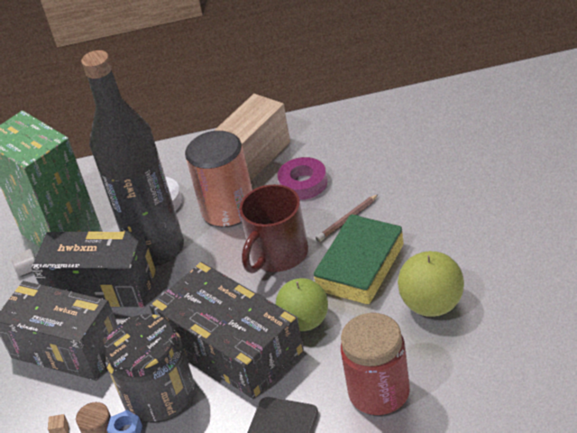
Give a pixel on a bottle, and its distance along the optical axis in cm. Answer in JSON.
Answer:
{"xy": [131, 165], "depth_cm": 128.2}

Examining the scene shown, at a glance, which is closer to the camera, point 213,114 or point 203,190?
point 203,190

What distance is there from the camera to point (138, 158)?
1.282 metres

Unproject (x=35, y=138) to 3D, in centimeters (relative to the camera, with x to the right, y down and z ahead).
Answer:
(-31.5, -9.7, 134.7)

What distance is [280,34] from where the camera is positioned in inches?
117.88

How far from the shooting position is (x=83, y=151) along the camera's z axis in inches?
108.00

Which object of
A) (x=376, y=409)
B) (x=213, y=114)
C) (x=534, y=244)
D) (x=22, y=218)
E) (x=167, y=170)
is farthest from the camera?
(x=213, y=114)

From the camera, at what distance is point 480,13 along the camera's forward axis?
9.608ft

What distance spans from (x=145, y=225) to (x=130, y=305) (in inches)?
3.96

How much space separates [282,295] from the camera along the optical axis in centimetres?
125.5

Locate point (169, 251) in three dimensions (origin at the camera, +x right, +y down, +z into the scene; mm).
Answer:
(-153, 45, 1390)

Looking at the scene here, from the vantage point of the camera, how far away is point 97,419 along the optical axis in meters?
1.203

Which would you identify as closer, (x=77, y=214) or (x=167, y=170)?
(x=77, y=214)

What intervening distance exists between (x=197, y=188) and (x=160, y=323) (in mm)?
256

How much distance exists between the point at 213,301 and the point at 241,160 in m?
0.213

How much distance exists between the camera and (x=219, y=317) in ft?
4.048

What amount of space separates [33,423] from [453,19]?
1995 millimetres

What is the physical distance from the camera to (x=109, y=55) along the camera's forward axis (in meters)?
3.045
